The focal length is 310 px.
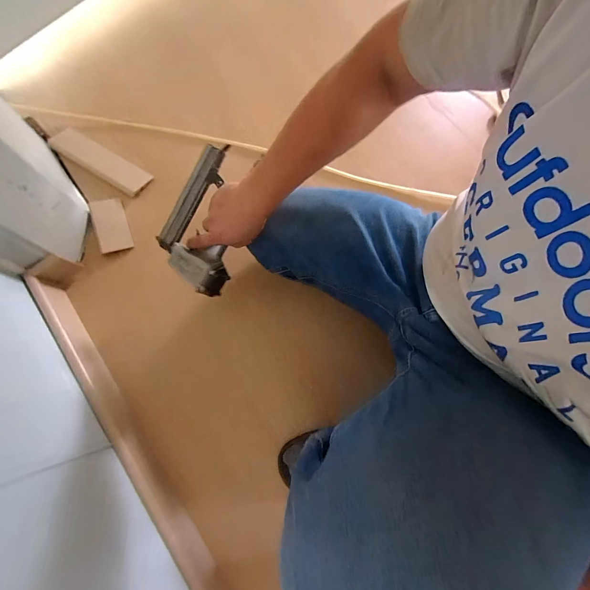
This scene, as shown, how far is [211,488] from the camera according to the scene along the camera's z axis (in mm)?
552

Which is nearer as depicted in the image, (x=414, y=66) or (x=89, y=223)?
(x=414, y=66)

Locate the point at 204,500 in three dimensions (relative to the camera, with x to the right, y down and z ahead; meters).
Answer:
(-0.160, 0.361, 0.542)

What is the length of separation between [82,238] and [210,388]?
42.9cm

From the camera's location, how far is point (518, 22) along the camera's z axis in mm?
213

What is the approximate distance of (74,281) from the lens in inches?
25.64

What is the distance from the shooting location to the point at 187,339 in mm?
649

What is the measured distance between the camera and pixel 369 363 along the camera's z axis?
664mm

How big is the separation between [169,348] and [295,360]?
0.264 m

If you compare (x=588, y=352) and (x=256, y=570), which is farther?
(x=256, y=570)

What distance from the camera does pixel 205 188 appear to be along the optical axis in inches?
22.41

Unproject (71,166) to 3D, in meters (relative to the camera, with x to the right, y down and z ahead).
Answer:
(-0.529, -0.305, 0.732)

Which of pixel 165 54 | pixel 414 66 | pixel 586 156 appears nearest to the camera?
pixel 586 156

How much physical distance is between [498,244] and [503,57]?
5.58 inches

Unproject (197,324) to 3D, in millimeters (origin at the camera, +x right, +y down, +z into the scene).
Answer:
(-205, 63, 652)

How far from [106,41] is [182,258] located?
88.5 cm

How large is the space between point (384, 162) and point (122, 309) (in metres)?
0.675

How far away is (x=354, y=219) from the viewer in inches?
19.52

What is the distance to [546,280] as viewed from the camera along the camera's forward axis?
224mm

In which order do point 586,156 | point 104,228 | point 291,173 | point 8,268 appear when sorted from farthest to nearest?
point 104,228
point 8,268
point 291,173
point 586,156

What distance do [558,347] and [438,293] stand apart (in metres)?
0.156

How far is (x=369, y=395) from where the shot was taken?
2.107 feet

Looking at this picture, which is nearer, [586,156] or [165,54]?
[586,156]
